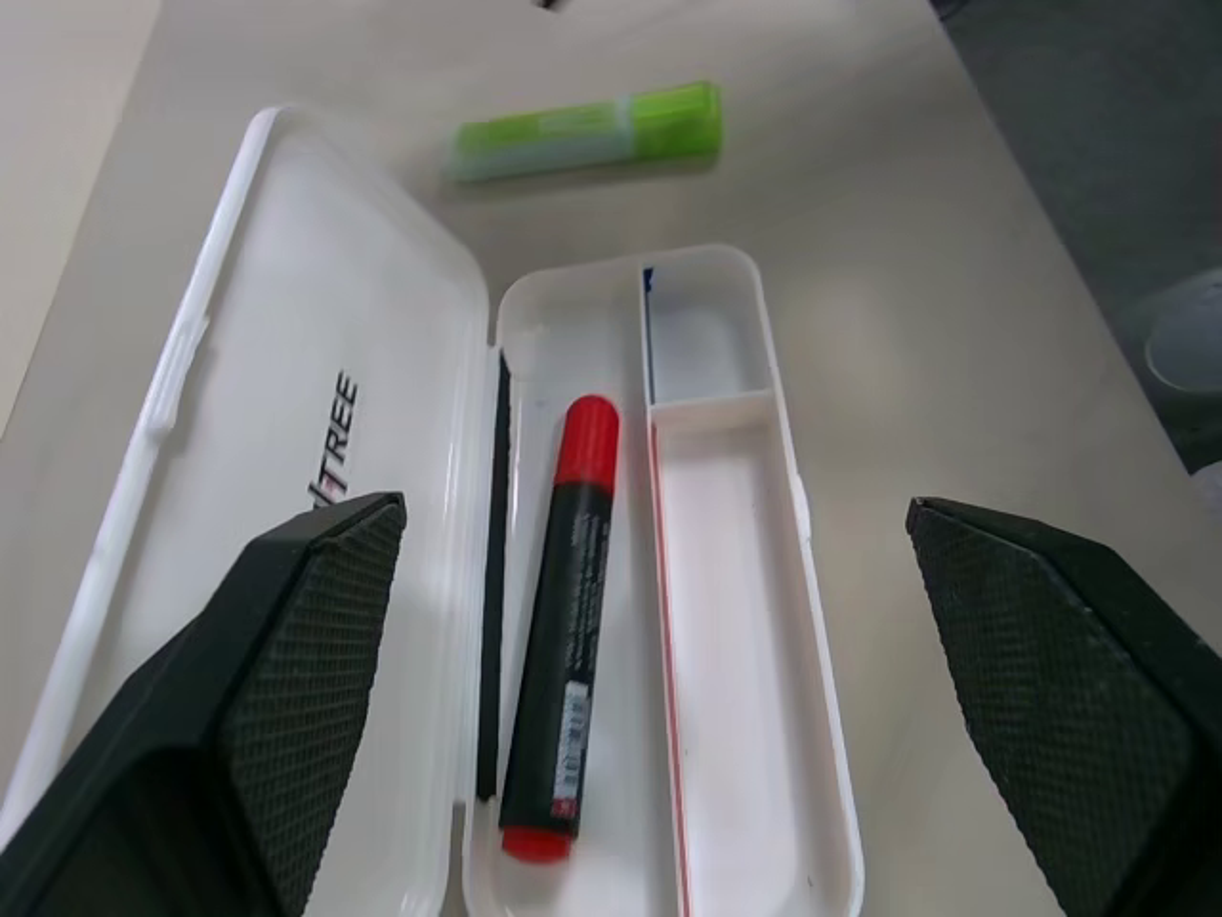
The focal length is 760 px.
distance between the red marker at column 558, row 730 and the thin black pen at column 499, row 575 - 5.1 centimeters.
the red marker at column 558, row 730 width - 1.7 centimeters.
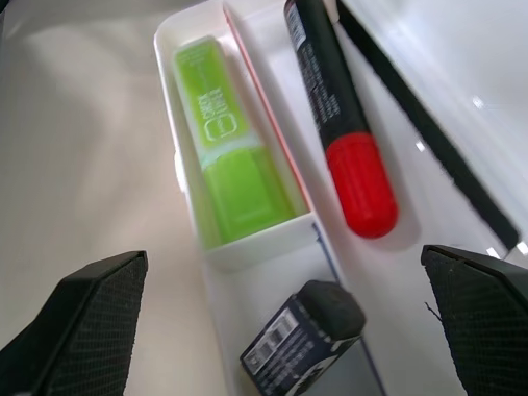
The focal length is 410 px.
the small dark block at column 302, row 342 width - 1.7 centimeters.
